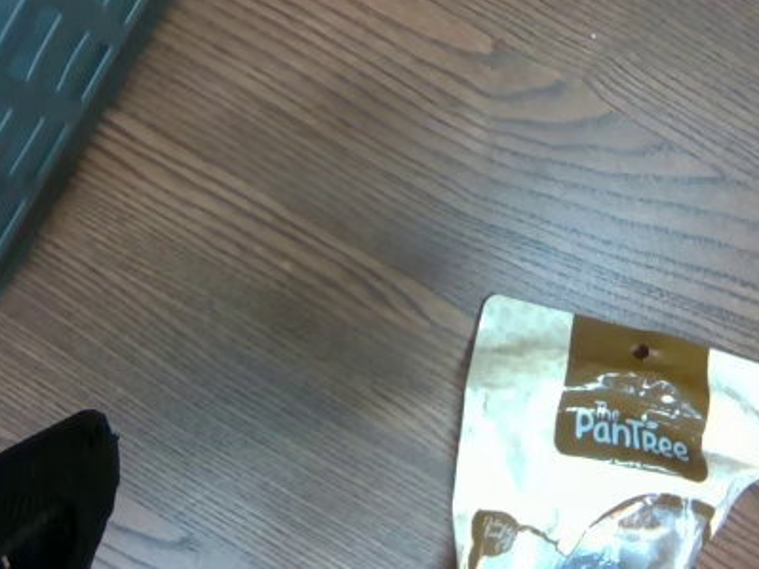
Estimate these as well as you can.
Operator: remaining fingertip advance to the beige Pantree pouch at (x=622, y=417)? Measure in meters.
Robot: 0.144 m.
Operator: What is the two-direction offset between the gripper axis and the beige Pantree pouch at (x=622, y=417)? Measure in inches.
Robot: 3.5 in to the right; 5.1 in down.
